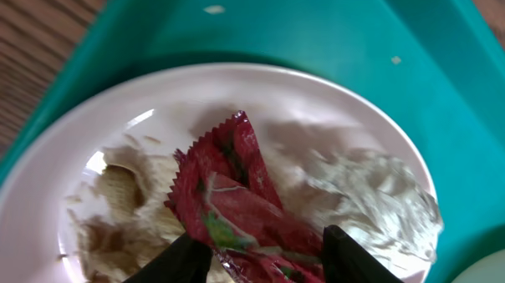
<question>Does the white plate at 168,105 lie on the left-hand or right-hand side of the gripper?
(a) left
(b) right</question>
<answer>(a)</answer>
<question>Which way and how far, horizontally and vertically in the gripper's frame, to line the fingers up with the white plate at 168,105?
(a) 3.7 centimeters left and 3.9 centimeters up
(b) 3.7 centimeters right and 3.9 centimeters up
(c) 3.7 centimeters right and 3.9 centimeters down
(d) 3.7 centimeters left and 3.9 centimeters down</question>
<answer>(a)</answer>
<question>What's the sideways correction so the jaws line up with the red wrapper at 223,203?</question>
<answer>1.3 centimeters left</answer>
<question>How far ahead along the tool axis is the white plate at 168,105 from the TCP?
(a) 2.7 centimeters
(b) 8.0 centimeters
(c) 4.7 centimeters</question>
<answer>(a)</answer>
